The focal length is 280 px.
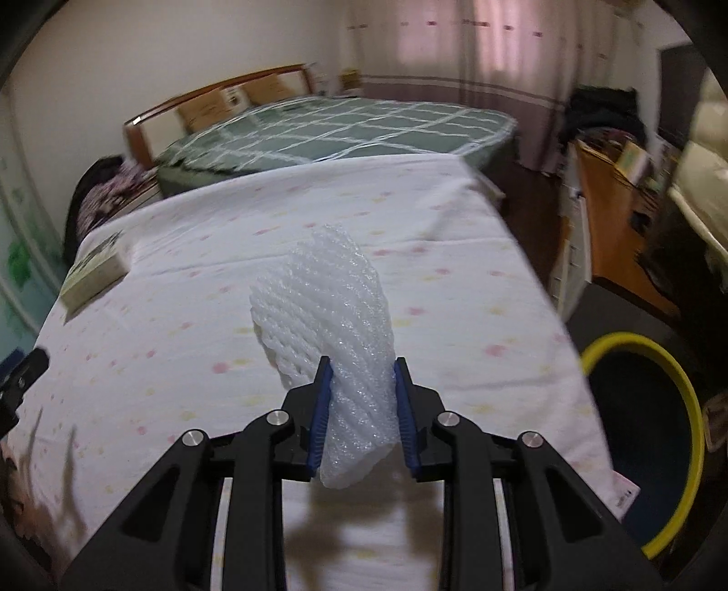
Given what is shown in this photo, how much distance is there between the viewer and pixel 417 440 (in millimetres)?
71

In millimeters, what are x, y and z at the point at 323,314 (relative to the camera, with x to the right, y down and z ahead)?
(-19, 9, 142)

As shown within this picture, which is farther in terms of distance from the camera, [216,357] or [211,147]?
[211,147]

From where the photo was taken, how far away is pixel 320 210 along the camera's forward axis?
0.268 m

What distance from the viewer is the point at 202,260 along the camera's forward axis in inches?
9.37

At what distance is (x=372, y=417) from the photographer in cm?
10.7

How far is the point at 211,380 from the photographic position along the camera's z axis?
0.153 meters

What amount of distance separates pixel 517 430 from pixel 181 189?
68.03 inches

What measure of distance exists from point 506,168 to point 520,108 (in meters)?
1.142

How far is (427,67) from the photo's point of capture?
2.103 m

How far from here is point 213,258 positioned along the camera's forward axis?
0.237 metres

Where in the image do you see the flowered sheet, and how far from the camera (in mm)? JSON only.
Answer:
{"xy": [227, 318], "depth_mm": 187}

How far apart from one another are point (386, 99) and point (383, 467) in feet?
11.108

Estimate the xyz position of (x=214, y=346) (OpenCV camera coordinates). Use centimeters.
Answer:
(-10.0, 3.4, 17.0)

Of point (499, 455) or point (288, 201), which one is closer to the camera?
point (499, 455)

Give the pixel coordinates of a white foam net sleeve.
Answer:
(331,336)

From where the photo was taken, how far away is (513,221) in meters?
1.668

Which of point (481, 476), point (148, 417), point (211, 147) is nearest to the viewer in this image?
point (481, 476)

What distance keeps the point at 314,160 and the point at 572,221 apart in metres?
0.997
